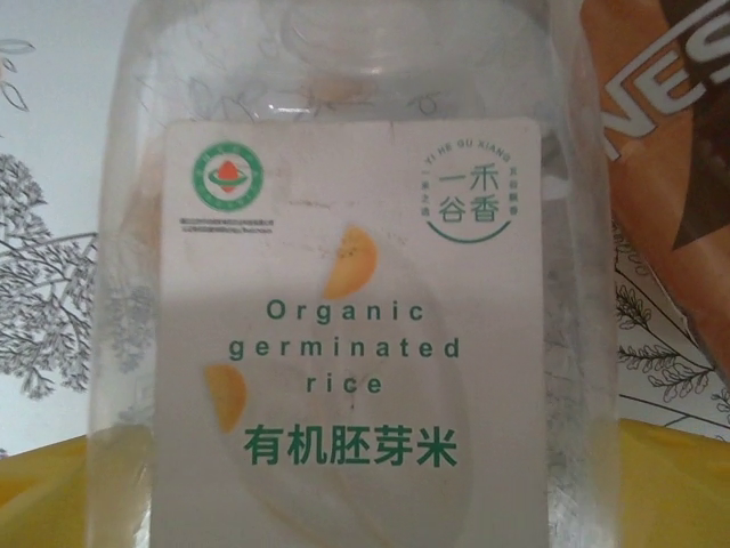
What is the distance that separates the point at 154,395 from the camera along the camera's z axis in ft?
0.23

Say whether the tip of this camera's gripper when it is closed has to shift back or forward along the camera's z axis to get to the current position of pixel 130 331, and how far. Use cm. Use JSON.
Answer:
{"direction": "forward", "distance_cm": 2.8}

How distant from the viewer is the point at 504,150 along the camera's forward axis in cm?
6.9

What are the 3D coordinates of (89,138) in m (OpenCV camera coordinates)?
(-0.079, -0.038, 0.124)

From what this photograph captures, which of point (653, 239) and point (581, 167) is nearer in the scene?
point (653, 239)

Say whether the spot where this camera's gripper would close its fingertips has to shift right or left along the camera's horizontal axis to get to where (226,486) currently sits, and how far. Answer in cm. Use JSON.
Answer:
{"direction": "left", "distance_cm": 2.3}

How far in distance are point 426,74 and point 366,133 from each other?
0.07 m

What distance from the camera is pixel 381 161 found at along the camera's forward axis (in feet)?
0.23

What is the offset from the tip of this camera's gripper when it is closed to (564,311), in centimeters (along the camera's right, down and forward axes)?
(5.2, -2.5, 2.7)

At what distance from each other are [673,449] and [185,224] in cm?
8.9

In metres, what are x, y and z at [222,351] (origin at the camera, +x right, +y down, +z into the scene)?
(-0.023, 0.012, 0.069)

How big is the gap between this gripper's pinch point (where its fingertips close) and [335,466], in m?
0.03

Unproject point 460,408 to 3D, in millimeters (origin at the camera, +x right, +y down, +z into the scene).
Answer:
(14, 21, 68)

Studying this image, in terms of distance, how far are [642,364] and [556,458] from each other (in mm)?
35

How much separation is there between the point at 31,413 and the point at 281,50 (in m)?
0.12

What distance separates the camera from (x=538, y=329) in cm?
6.8

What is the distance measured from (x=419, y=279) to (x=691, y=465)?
52mm

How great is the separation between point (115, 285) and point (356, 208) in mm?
87

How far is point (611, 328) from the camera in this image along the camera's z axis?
4.73 inches

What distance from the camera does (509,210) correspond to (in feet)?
0.22

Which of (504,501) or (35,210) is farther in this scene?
(35,210)

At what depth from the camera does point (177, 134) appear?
0.07 meters

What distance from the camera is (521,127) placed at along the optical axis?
0.07 metres

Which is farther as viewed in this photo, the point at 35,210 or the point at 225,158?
the point at 35,210

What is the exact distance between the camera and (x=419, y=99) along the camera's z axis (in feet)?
0.41
